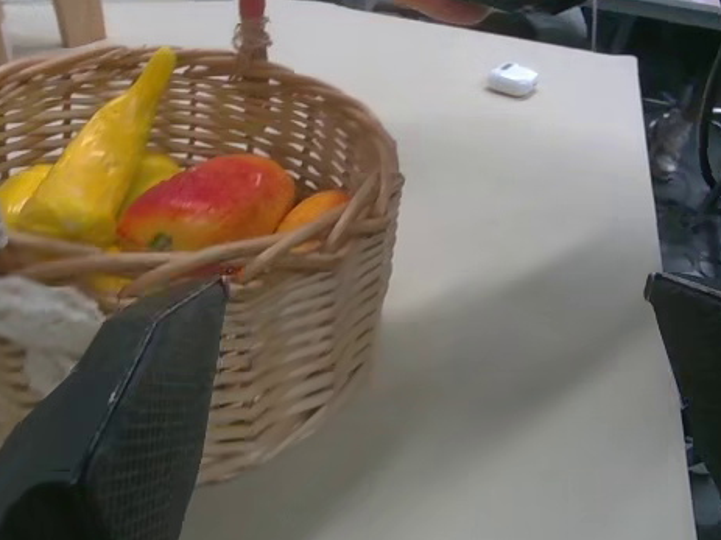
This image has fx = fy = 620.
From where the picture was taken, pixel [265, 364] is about 0.194 meters away.
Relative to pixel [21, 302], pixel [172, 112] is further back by 0.165 meters.
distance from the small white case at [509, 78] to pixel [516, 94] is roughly 0.018 meters
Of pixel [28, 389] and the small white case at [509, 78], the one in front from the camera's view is pixel [28, 389].
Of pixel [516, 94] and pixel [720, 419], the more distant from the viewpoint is pixel [516, 94].
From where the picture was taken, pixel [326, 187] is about 0.311 meters away.
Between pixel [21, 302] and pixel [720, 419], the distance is 0.152 meters.
